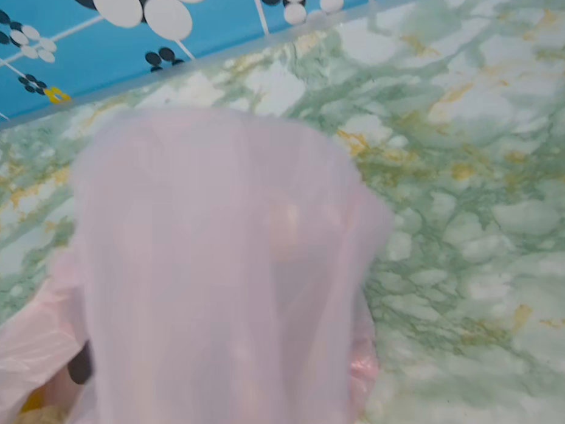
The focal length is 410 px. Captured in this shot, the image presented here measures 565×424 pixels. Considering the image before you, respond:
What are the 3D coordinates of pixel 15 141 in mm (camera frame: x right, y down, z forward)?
(-369, -90, 540)

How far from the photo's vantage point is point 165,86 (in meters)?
0.471

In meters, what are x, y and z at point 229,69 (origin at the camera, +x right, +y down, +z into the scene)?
(-0.058, -0.142, 0.442)

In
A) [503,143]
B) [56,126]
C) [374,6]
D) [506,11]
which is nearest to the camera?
[503,143]

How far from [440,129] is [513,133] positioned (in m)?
0.048

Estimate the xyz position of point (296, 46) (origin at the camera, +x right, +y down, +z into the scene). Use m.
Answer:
(0.013, -0.154, 0.421)

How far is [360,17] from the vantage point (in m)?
0.408

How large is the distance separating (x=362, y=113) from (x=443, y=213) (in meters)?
0.109

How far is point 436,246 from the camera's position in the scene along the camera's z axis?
28.8cm

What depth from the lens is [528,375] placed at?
24.0 centimetres

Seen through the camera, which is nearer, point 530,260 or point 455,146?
point 530,260

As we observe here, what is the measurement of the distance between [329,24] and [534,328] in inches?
12.21

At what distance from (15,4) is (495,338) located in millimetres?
573

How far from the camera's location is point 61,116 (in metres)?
0.526

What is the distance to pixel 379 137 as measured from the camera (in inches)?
13.43

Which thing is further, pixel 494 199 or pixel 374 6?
pixel 374 6

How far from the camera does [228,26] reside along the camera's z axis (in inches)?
18.85

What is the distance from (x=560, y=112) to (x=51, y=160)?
51.6 centimetres

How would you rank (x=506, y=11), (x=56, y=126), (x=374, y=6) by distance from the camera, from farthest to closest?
(x=56, y=126)
(x=374, y=6)
(x=506, y=11)

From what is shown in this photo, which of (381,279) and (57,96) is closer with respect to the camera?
(381,279)

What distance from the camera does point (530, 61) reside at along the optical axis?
32.5 cm

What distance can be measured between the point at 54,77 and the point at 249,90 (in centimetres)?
32.3

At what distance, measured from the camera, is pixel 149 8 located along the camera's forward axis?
0.466 meters
